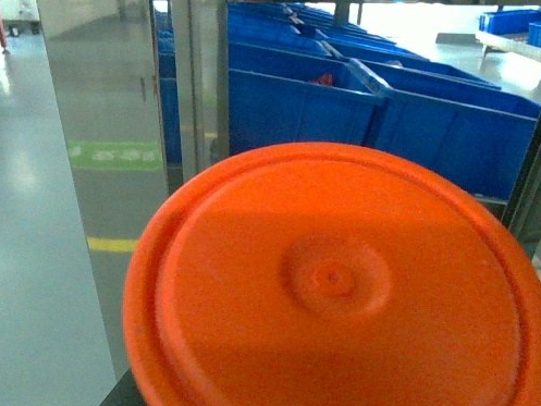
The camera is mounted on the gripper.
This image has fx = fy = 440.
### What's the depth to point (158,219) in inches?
2.6 inches

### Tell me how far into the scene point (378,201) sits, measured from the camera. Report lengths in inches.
2.6 inches

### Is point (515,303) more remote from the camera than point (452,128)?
no

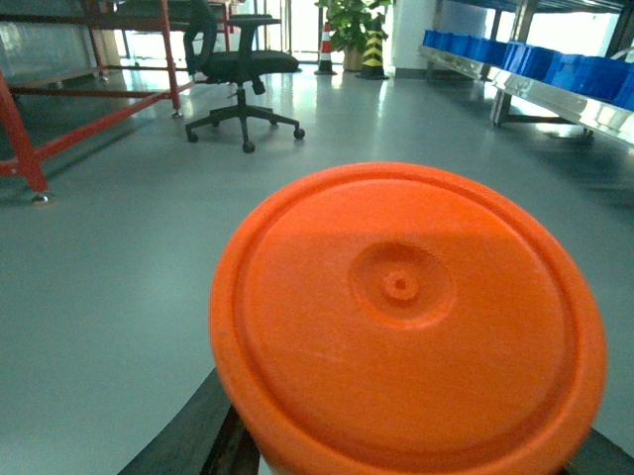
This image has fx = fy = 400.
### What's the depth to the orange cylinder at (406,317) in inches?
2.5 inches

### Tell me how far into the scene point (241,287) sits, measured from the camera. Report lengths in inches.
2.5 inches

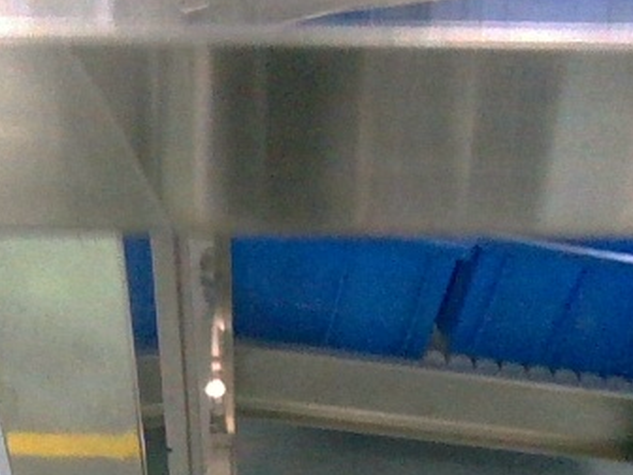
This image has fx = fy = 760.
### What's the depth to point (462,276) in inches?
37.2 inches

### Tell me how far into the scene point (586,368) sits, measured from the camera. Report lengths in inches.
39.4 inches

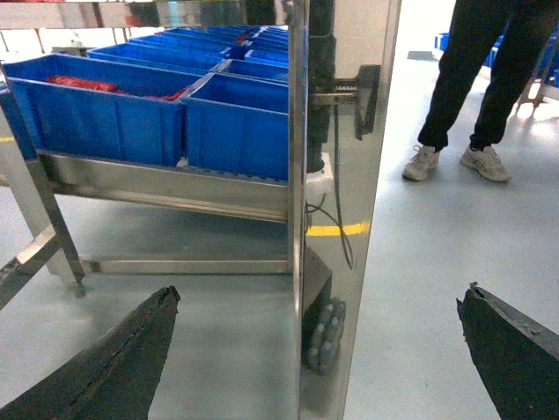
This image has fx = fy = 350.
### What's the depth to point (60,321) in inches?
32.5 inches

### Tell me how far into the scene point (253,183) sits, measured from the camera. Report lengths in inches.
33.1 inches

